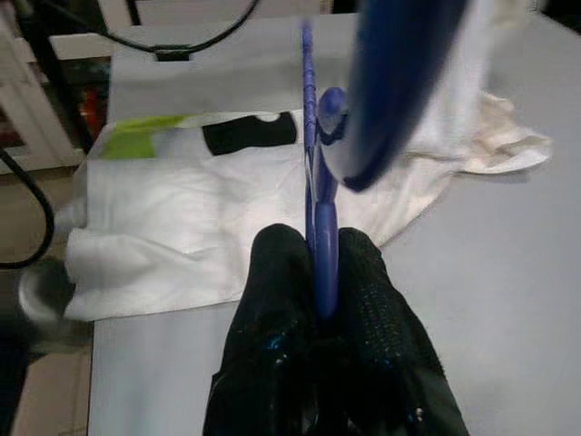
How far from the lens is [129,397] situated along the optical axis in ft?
0.66

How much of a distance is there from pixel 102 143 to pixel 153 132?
4.8 cm

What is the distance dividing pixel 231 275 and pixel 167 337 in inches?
2.16

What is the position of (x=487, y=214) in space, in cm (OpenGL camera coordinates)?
(15.5, 0.1, -28.4)

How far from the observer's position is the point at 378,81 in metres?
0.05

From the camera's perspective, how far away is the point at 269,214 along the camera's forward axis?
0.933 feet

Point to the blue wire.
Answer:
(320,218)

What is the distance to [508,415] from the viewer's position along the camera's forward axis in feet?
0.64

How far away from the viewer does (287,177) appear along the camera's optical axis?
1.018 feet

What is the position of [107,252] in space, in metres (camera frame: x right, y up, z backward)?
(-0.125, -0.025, -0.255)

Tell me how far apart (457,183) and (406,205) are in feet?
0.19

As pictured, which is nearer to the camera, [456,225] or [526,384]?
[526,384]

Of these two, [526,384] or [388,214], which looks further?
[388,214]

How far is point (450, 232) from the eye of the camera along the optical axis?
0.27 meters

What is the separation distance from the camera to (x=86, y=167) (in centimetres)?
32.4

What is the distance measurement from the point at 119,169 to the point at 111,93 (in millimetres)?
139

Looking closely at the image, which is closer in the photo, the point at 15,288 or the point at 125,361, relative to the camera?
the point at 125,361

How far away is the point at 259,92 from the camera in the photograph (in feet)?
1.38
